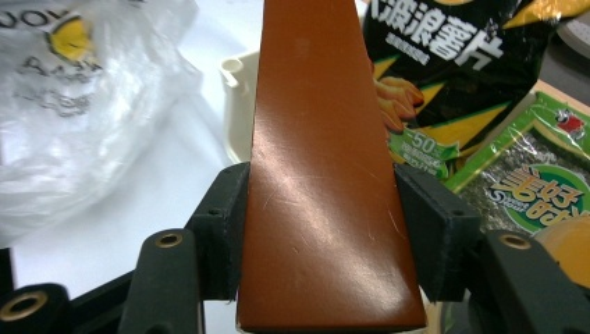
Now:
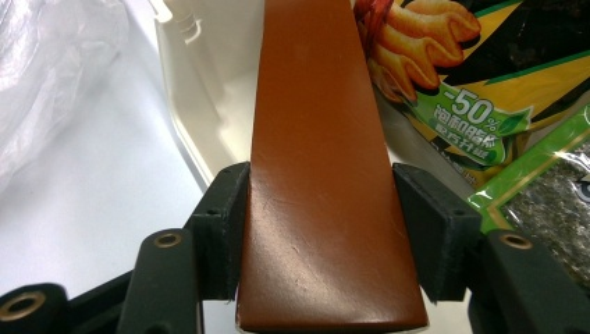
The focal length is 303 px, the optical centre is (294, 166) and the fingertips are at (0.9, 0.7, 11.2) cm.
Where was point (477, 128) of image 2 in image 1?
[428, 155]
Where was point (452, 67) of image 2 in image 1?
[410, 118]
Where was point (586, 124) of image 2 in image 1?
[492, 153]
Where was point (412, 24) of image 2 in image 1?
[384, 91]
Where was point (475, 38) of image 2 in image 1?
[421, 102]
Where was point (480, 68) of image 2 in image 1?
[426, 119]
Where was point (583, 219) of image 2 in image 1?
[492, 211]
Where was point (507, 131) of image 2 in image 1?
[446, 157]
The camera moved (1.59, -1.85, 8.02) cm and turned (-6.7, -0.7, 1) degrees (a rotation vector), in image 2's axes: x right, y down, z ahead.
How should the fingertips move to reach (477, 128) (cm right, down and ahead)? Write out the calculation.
In image 1: (428, 155)
Lens distortion: small
Without the rotation = (428, 155) rotated by (6.7, 0.7, -1) degrees = (434, 117)
Disparity in x = 434 - 477 = -43 px
Pixels from centre = 434 - 294 = 140 px
Depth = (focal length * move right - pixels from centre * move ahead) / disparity = (303 * 1.59 - 140 * 8.02) / (-43) = (481.77 - 1122.8) / (-43) = -641.03 / (-43) = 14.9 cm
Right of the camera: about 9.2 cm
Down from the camera: about -1.9 cm
Offset = (right, down, depth) - fingertips = (9.2, -1.9, 14.9) - (0.9, 0.7, 11.2) = (8.3, -2.6, 3.7) cm
Between the fingers? no
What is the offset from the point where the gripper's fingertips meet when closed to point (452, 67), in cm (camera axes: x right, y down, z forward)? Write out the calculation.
In image 1: (410, 118)
Lens distortion: small
Without the rotation = (410, 118) rotated by (6.7, 0.7, -1) degrees = (416, 78)
Disparity in x = 416 - 452 = -36 px
Pixels from centre = 416 - 294 = 122 px
Depth = (focal length * move right - pixels from centre * move ahead) / disparity = (303 * 1.59 - 122 * 8.02) / (-36) = (481.77 - 978.44) / (-36) = -496.67 / (-36) = 13.8 cm
Right of the camera = (x - centre x) * depth / focal length = (452 - 294) * 13.8 / 303 = 7.2 cm
Down from the camera = (y - centre y) * depth / focal length = (67 - 166) * 13.8 / 303 = -4.5 cm
Offset = (right, down, depth) - fingertips = (7.2, -4.5, 13.8) - (0.9, 0.7, 11.2) = (6.3, -5.2, 2.6) cm
Between the fingers? no
